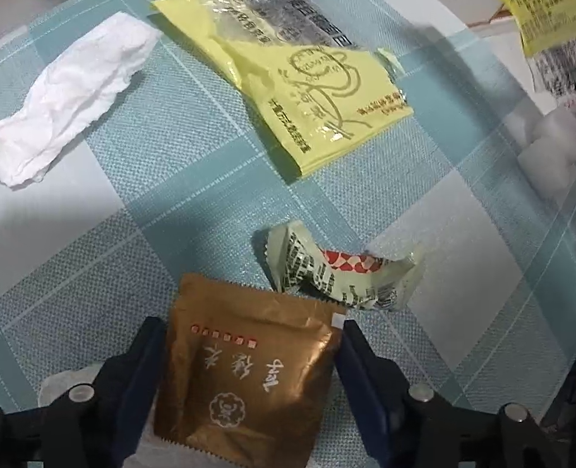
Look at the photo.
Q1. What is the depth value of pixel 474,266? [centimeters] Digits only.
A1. 20.5

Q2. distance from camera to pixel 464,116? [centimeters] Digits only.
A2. 24.1

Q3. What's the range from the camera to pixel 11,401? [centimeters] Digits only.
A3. 12.4

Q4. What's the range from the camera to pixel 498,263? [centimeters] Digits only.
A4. 21.1

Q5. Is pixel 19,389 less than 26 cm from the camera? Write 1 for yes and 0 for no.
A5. 1

